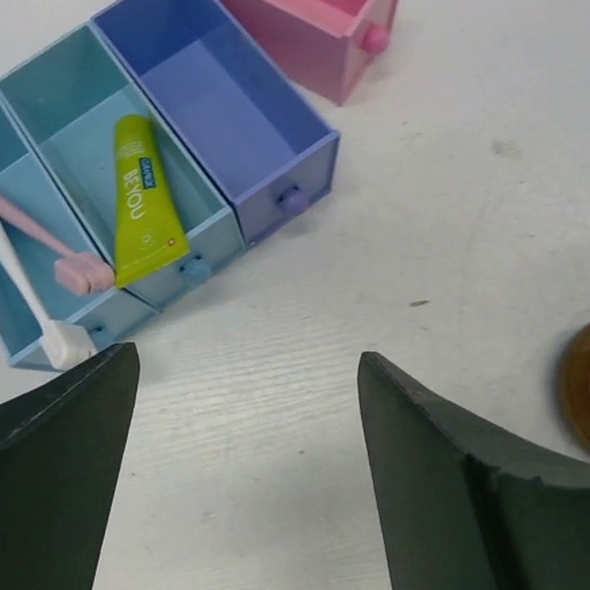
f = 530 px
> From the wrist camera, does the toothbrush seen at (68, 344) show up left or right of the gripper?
left
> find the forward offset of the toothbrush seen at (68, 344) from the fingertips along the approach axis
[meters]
About 0.070 m, forward only.
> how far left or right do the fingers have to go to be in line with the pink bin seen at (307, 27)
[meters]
0.029 m right.
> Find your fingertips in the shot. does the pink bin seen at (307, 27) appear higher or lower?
In the shot, the pink bin seen at (307, 27) appears higher than the fingertips.
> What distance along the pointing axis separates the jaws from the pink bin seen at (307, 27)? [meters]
Close to 0.260 m.
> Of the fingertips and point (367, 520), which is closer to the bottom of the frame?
Point (367, 520) is closer to the bottom edge than the fingertips.
